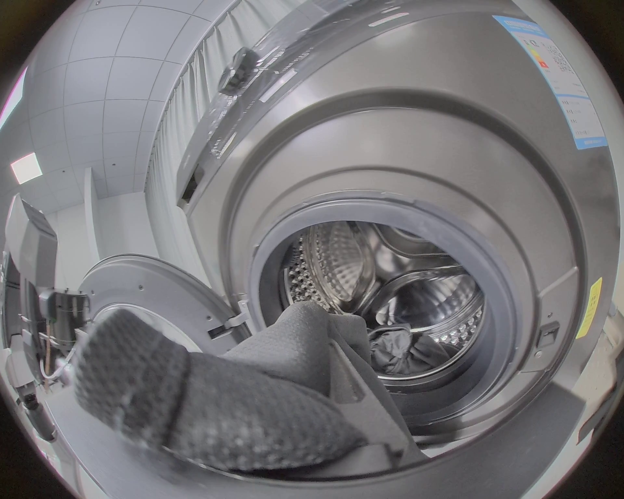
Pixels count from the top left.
* **depth to the point at [203, 312]:** 23.1 centimetres
* **the point at [315, 119] depth:** 11.2 centimetres
* **estimated depth of the point at [369, 243]:** 40.4 centimetres
* **the point at [355, 163] camera distance:** 11.4 centimetres
* **camera depth of the point at [304, 96]:** 10.3 centimetres
* **sensor-to-point at [452, 311] distance:** 35.5 centimetres
* **depth at the point at [348, 256]:** 46.5 centimetres
* **the point at [369, 243] to the point at [304, 96] straight line:** 35.0 centimetres
